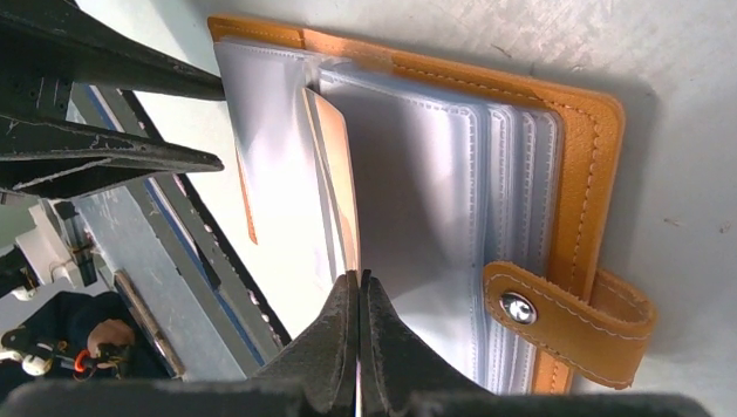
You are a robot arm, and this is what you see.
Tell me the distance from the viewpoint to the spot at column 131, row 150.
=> The depth is 182 millimeters.
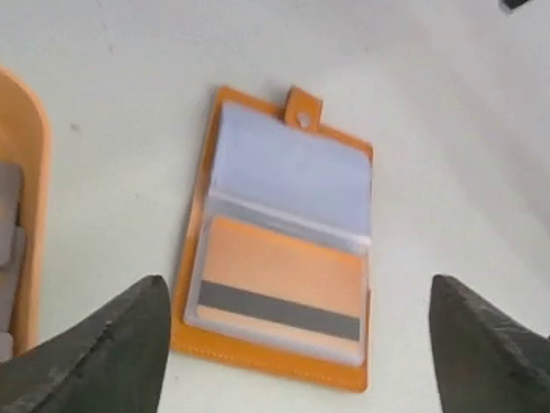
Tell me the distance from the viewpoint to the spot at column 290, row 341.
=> The depth is 313 millimeters.
